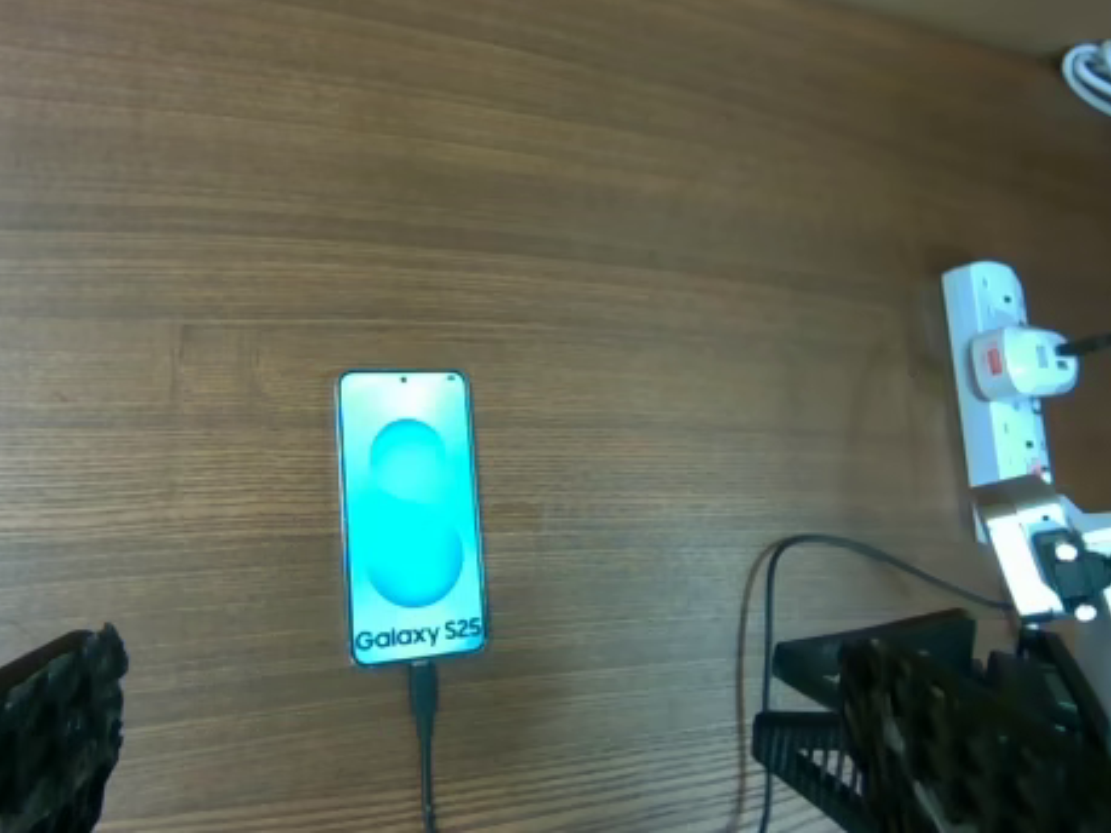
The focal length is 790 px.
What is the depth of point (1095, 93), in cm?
69.4
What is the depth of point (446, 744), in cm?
38.8
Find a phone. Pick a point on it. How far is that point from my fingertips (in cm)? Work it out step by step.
Where the fingertips would meet: pixel (487, 676), depth ≈ 9.5 cm
Phone: pixel (405, 408), depth ≈ 40.6 cm
Forward = object depth − fingertip depth = 40.6 − 9.5 = 31.1 cm
Right of the fingertips ≈ -4.5 cm
Down from the fingertips ≈ -2.9 cm
Total distance = √(forward² + right² + down²) = √(31.1² + (-4.5)² + (-2.9)²) = 31.6 cm
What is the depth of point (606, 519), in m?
0.444
